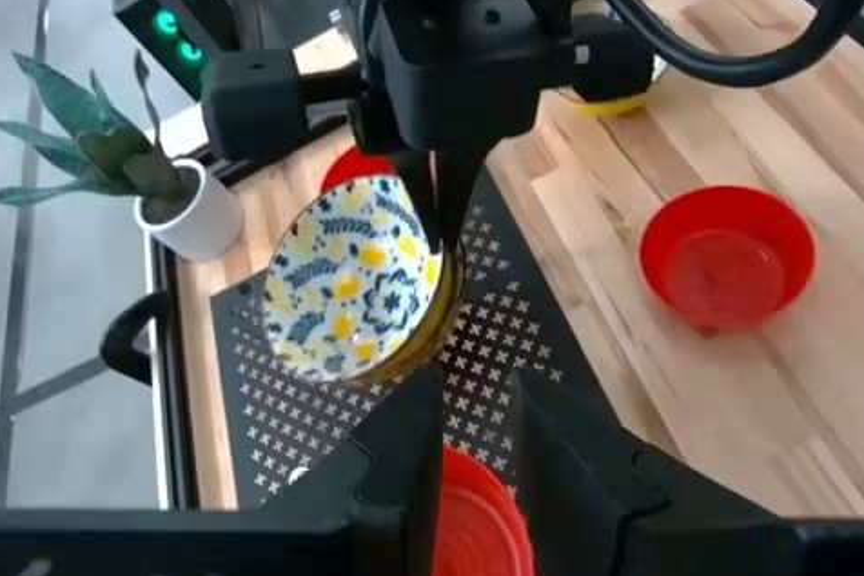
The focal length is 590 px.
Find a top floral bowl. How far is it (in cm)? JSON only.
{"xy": [353, 271], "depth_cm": 36.3}
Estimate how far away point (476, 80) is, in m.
0.197
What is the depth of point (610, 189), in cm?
55.2
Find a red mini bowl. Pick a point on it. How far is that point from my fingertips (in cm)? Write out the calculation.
Where the fingertips would meet: at (486, 397), depth ≈ 11.0 cm
Red mini bowl: at (728, 244), depth ≈ 48.7 cm
Ahead = object depth − fingertip depth = 48.7 − 11.0 = 37.7 cm
Right of the fingertips ≈ 23.6 cm
Down from the fingertips ≈ -6.1 cm
Straight-line distance = √(ahead² + right² + down²) = √(37.7² + 23.6² + (-6.1)²) = 44.9 cm
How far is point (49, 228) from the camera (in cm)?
229.5
